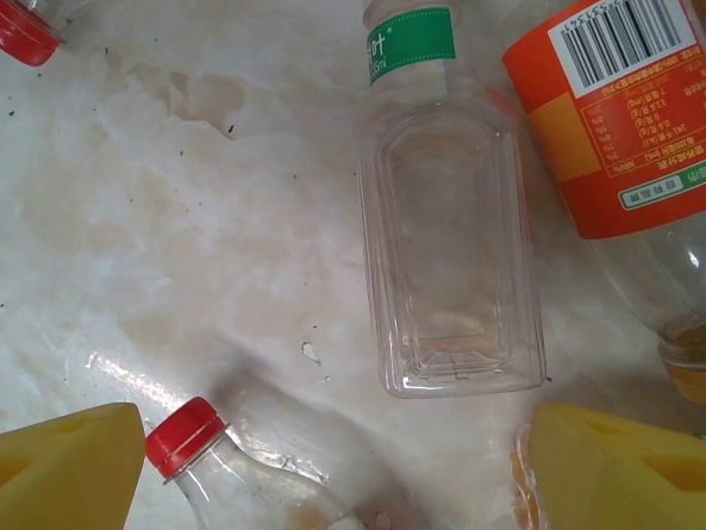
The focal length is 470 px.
Q: If the orange-label bottle at (x=614, y=113) and the red-capped bottle at (x=233, y=465) were packed into a tray keeping their left-to-right order from the photo, which end would the orange-label bottle at (x=614, y=113) go in, left or right?
A: Right
Q: Trimming one side off the image so that the red-capped bottle at (x=233, y=465) is cut out, which side goes, the right or left?
A: Left
Q: Someone directly in front of the camera, looking back at it, wants to face the orange-label bottle at (x=614, y=113). Should they turn right or left?
A: Left
